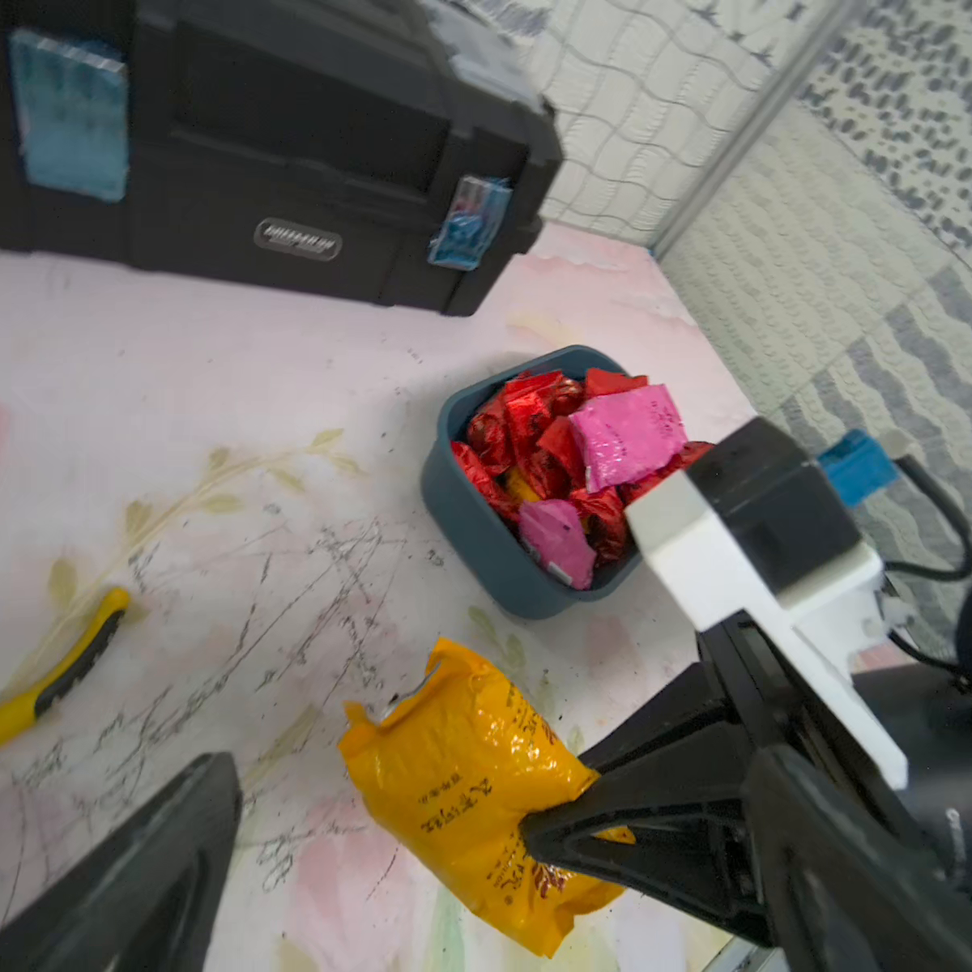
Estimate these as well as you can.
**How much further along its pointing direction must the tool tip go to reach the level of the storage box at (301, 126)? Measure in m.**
roughly 0.334 meters

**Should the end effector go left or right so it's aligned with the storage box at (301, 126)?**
left

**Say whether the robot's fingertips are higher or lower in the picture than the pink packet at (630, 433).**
lower

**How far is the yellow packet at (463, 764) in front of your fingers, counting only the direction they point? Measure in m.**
roughly 0.050 meters

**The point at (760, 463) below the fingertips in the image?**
no

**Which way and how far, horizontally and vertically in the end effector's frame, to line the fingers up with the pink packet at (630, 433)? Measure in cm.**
right by 10.1 centimeters, then down by 6.8 centimeters

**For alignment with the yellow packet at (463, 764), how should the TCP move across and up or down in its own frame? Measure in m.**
left by 0.009 meters, then down by 0.063 meters

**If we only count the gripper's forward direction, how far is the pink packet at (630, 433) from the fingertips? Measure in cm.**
roughly 30.6 centimeters

